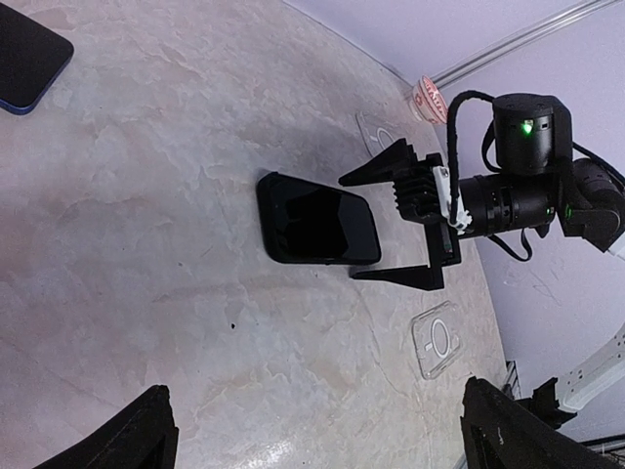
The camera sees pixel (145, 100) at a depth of 0.222 meters.
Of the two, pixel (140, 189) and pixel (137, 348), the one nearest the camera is pixel (137, 348).
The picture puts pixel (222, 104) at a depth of 0.279 meters.
